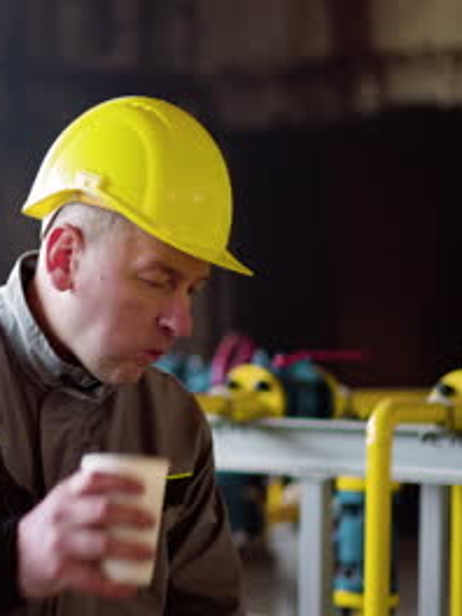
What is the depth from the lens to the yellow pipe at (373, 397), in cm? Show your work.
Edges: (349, 396), (428, 395)
Actual size parallel to the image plane ≈ 31.6 cm
Apparent size = sqrt((428 - 349)^2 + (396 - 395)^2) = 79 px
Focal length ≈ 1110 px
Depth = focal length * actual size / apparent size = 1110 * 31.6 / 79 = 444.0 cm
